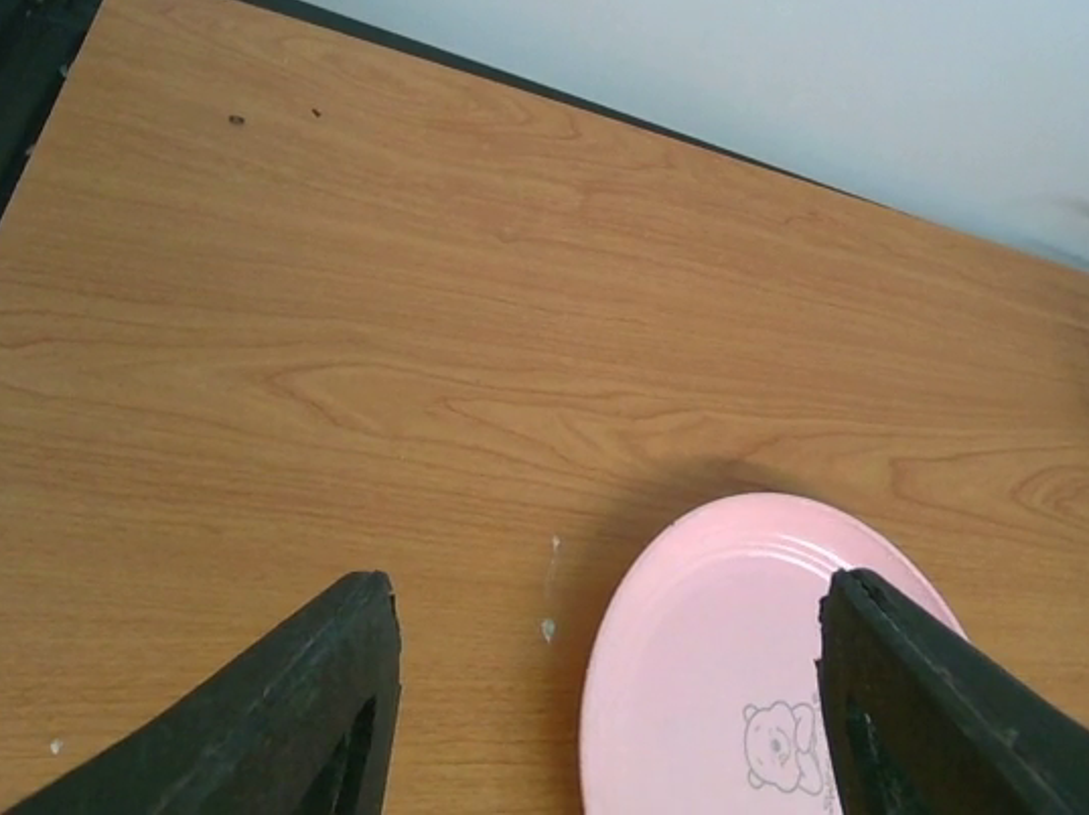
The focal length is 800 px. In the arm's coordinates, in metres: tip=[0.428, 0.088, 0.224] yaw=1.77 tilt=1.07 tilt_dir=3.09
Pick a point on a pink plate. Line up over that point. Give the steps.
Pink plate: at (765, 676)
Where the gripper would land: (337, 764)
Offset right in the image ≈ 0.167 m
Offset up in the image ≈ 0.040 m
Image right, in the arm's axes = (cos(yaw), sin(yaw)) = (cos(1.77), sin(1.77)) = (-0.198, 0.980)
Image up, in the arm's axes = (-sin(yaw), cos(yaw)) = (-0.980, -0.198)
Move = offset right × image right + offset up × image up = 0.167 × (-0.198, 0.980) + 0.040 × (-0.980, -0.198) = (-0.072, 0.156) m
New position = tip + move = (0.428, 0.088) + (-0.072, 0.156) = (0.356, 0.244) m
Length of the move = √((-0.072)² + 0.156²) = 0.172 m
Lined up before the move (within 0.02 m)? 0.172 ≥ 0.02, so no
